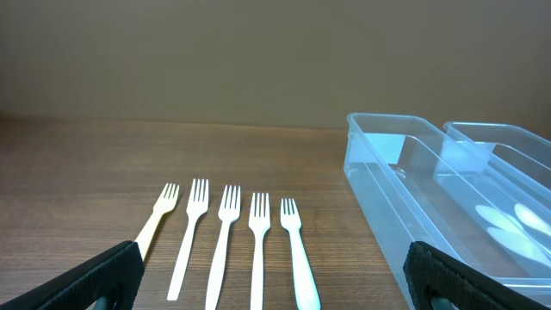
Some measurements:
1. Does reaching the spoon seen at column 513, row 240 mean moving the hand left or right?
Right
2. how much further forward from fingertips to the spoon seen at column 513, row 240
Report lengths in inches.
About 7.7 inches
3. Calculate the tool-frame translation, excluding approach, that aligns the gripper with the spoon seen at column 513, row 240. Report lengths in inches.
11.8 inches to the right / 7.0 inches down
